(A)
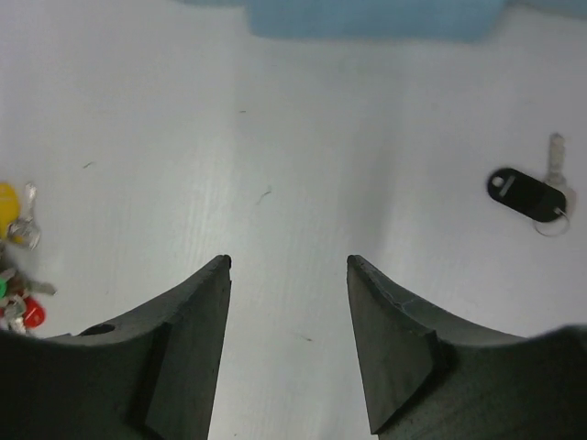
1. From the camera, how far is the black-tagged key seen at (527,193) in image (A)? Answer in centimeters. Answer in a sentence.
The black-tagged key seen at (527,193) in image (A) sits 22.2 cm from the camera.
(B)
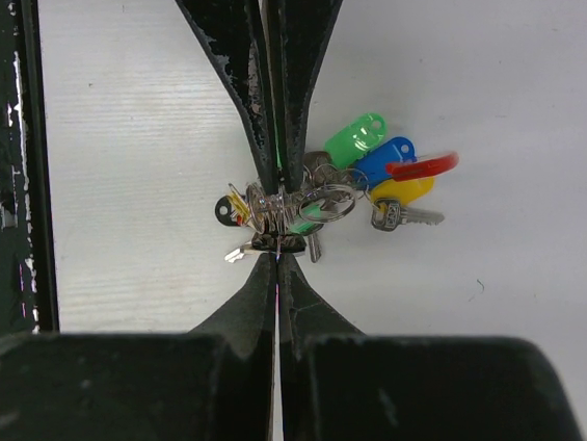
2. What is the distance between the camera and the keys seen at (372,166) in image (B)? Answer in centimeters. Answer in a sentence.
The camera is separated from the keys seen at (372,166) in image (B) by 27.2 cm.
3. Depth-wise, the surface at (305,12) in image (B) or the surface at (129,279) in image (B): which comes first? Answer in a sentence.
Of the two, the surface at (305,12) in image (B) and the surface at (129,279) in image (B), the one nearest the camera is the surface at (305,12) in image (B).
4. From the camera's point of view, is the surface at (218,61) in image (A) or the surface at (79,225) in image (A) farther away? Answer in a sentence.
Between the surface at (79,225) in image (A) and the surface at (218,61) in image (A), the one lying at greater depth is the surface at (79,225) in image (A).
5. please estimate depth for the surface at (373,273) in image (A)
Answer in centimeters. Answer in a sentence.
The camera sees the surface at (373,273) in image (A) at a depth of 12.0 cm.
